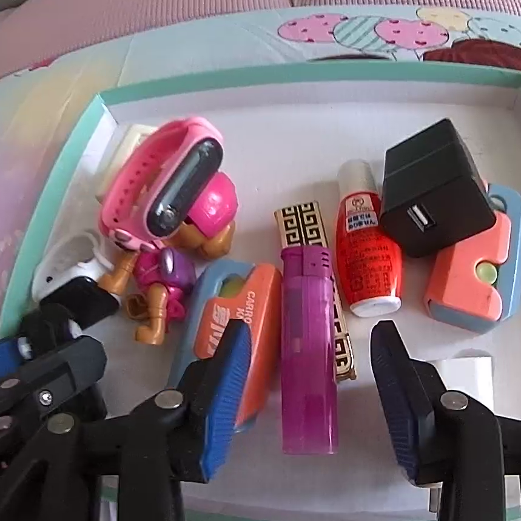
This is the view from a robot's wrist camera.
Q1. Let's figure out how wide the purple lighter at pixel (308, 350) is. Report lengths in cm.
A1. 1.9

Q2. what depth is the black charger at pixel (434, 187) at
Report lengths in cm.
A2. 13.3

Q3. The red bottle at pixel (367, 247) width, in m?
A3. 0.024

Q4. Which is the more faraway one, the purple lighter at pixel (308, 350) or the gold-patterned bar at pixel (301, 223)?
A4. gold-patterned bar

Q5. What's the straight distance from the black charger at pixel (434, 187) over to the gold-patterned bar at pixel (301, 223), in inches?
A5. 2.4

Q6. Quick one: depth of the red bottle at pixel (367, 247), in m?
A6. 0.152

